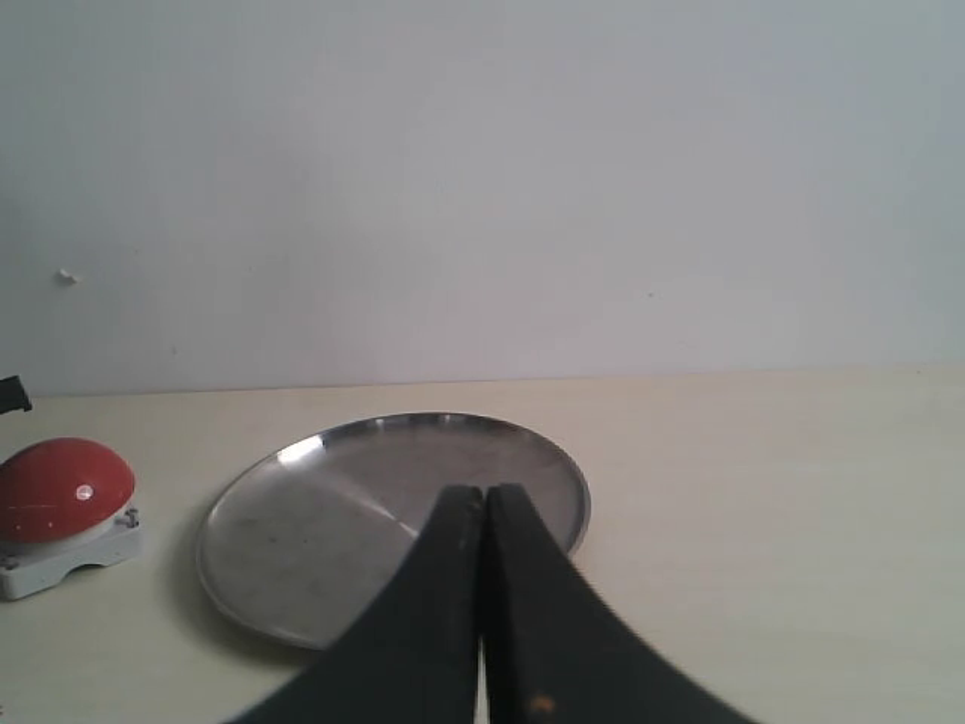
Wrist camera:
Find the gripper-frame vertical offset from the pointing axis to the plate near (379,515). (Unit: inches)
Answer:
8.6 in down
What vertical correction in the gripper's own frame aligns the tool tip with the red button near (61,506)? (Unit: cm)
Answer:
18.0 cm down
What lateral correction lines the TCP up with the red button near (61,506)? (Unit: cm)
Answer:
24.7 cm left
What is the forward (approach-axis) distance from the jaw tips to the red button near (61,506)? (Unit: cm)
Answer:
Approximately 28.6 cm
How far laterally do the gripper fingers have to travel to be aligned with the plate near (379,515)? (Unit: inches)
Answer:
2.5 in left
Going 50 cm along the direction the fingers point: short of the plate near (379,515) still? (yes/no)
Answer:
No
